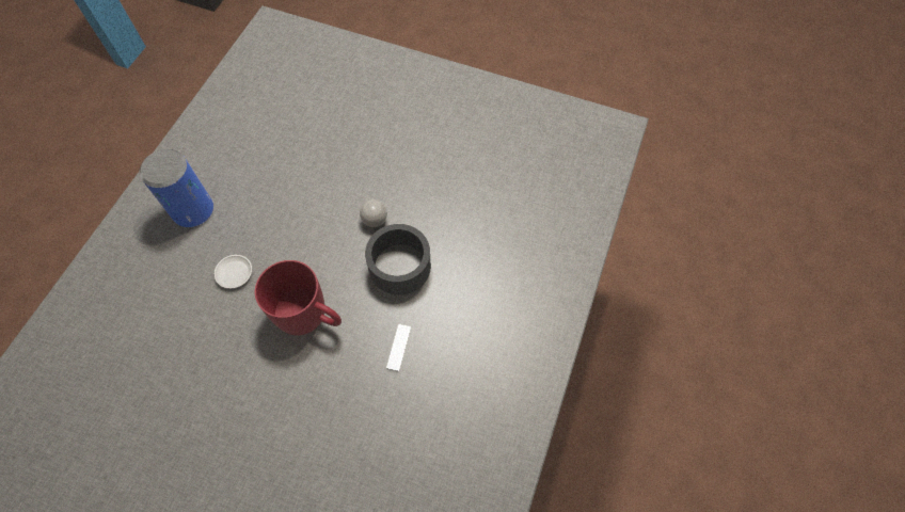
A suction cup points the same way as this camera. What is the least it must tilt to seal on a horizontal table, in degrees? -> 27
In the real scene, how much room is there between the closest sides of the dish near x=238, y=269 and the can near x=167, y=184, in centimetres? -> 8
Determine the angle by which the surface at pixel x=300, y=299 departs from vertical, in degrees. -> 90
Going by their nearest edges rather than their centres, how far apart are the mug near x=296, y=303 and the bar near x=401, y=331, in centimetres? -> 8
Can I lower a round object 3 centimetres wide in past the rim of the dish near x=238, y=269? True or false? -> true
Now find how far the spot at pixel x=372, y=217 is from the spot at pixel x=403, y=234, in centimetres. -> 6
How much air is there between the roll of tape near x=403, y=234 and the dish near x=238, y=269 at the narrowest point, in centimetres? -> 17
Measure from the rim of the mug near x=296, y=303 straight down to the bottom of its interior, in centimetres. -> 8
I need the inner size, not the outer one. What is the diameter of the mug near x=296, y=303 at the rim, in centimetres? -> 8
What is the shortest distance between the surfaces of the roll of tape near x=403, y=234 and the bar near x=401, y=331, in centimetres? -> 5
